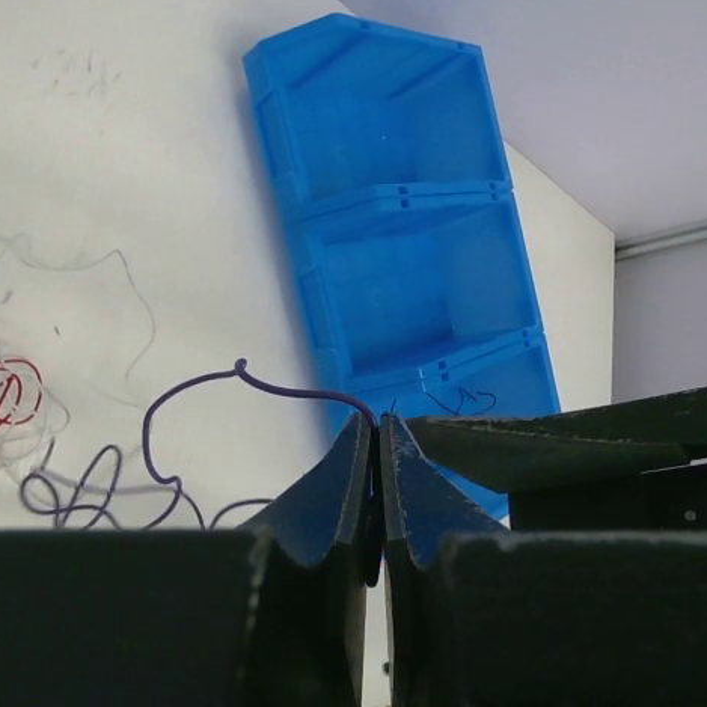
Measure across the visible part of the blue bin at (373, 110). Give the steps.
Actual size ~ 15.0 cm
Edges: (362, 20), (388, 195)
Size in the image = sqrt((388 - 362)**2 + (195 - 20)**2) = 177 px
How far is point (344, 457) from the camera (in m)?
0.11
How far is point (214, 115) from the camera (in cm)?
50.9
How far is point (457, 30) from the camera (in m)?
0.65
